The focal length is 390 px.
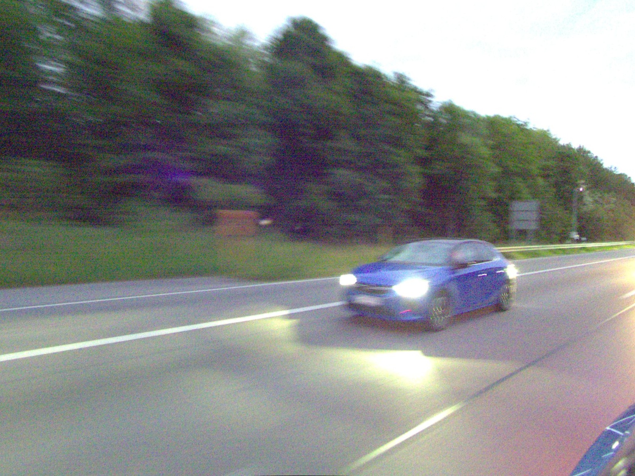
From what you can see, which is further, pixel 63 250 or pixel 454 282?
pixel 63 250

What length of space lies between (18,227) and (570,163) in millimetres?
78610

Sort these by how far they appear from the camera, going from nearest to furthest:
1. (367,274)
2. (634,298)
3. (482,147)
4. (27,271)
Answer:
(367,274)
(634,298)
(27,271)
(482,147)

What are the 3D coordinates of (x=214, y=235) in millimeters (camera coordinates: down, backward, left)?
(-138, -19663, 5191)

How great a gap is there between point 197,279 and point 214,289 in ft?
8.09

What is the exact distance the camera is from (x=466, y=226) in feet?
136

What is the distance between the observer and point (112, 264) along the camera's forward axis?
1239cm

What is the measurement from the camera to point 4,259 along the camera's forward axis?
10425mm

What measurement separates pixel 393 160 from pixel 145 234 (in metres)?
21.0

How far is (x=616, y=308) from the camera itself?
26.6 feet

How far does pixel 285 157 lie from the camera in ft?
98.2

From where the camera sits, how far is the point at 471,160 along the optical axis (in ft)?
119

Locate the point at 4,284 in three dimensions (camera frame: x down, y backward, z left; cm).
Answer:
(116, -987, 808)

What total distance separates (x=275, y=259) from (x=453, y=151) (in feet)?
93.7

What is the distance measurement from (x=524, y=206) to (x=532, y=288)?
25.4 m

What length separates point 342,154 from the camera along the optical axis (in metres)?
28.7

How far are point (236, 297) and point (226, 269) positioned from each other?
4.19 metres

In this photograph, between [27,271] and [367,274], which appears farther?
[27,271]

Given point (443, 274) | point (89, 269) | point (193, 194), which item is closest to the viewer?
point (443, 274)

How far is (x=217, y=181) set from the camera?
2170 centimetres

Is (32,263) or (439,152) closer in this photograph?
(32,263)

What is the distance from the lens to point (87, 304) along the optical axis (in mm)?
8124

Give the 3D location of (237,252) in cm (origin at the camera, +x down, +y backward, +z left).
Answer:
(56, -1599, 326)
